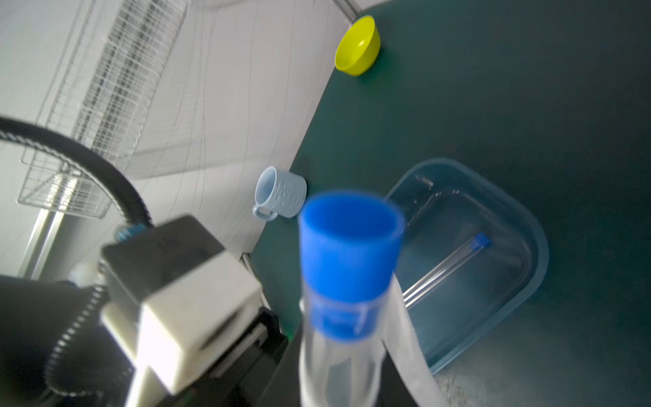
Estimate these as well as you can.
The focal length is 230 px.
The surface at x=305, y=338: less than 4.5 cm from camera? Reply YES or NO. NO.
The surface at x=210, y=156: less than 100 cm from camera? Reply YES or NO. YES.
The surface at x=202, y=108: less than 80 cm from camera? Reply YES or NO. YES.
The surface at x=341, y=172: less than 30 cm from camera? Reply YES or NO. NO.
The surface at x=113, y=43: less than 20 cm from camera? Reply YES or NO. NO.
The surface at x=185, y=165: less than 27 cm from camera? Reply YES or NO. NO.
Depth reading at the surface at x=177, y=196, in cm? Tell me briefly. Roughly 54.3 cm from the viewpoint.
Distance, the surface at x=185, y=165 to the surface at x=202, y=108, in cm? Tell me briefly. It comes to 13.0 cm.
